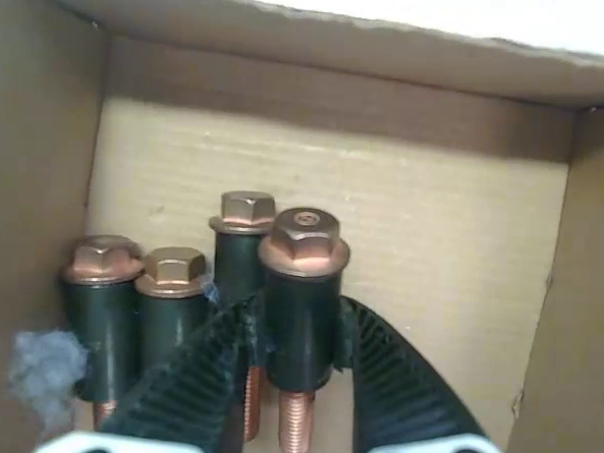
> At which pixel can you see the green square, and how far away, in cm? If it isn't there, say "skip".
skip
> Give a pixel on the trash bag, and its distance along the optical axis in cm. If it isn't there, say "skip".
skip
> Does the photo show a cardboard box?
Yes.
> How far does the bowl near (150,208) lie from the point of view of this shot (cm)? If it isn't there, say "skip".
skip
